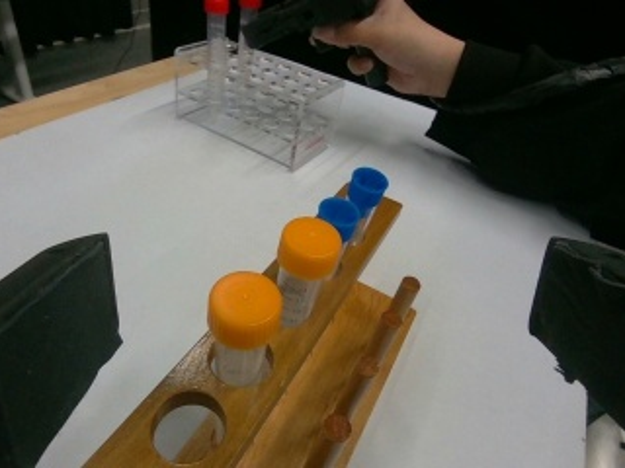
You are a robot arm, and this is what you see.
[request] How far off is the point at (518, 205) from whoever took this picture? Measure in inches.
[reply] 17 inches
[request] How far off is the point at (213, 153) from whoever took this picture? Measure in inches.
[reply] 16 inches
[request] How far off is the point at (379, 24) from whoever took this picture? Measure in inches.
[reply] 15 inches
